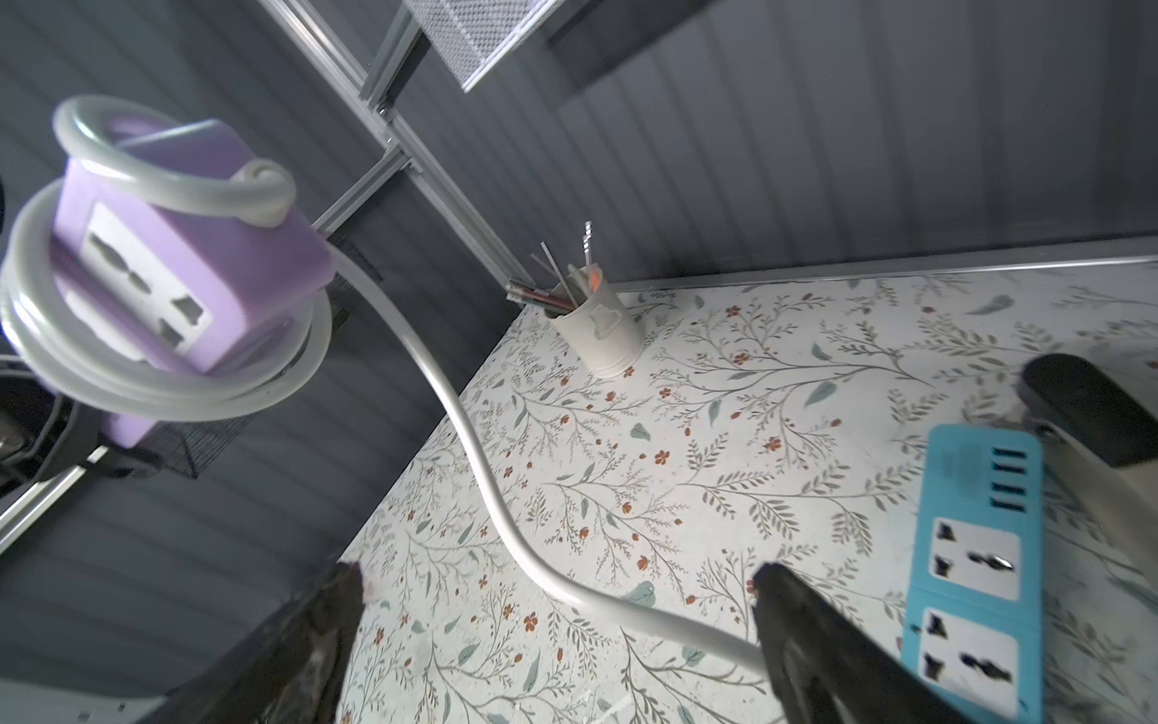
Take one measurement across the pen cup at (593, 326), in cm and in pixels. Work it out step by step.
True span: about 8.2 cm
Edge pixels: (570, 346), (622, 304)
Span in pixels = sqrt((622 - 570)^2 + (346 - 304)^2) = 67 px
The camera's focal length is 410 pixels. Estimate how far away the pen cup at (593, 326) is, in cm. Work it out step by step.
Distance from the camera = focal length * true span / span in pixels = 410 * 8.2 / 67 = 50.2 cm
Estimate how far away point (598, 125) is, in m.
0.512
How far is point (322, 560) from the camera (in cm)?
75.5
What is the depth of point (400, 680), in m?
0.456
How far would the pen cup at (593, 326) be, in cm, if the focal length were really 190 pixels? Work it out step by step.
Distance from the camera = focal length * true span / span in pixels = 190 * 8.2 / 67 = 23.3 cm
